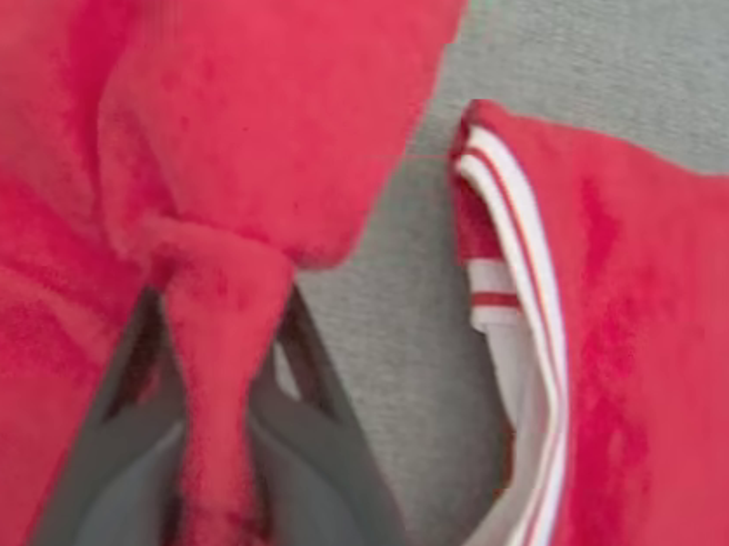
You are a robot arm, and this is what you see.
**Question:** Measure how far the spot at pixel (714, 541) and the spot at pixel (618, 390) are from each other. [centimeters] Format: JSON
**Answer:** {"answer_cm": 4.5}

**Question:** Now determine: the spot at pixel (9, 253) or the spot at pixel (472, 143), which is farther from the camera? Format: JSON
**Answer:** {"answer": "spot at pixel (472, 143)"}

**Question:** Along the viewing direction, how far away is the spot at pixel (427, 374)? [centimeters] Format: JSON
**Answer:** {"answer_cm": 23.7}

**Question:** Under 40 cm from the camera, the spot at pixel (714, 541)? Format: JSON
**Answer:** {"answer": true}

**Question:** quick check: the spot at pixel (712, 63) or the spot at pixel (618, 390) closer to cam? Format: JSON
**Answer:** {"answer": "spot at pixel (618, 390)"}

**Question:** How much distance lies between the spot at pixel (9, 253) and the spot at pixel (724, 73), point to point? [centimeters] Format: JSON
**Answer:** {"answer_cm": 26.1}

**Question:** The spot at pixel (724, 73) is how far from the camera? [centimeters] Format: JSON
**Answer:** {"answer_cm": 31.5}

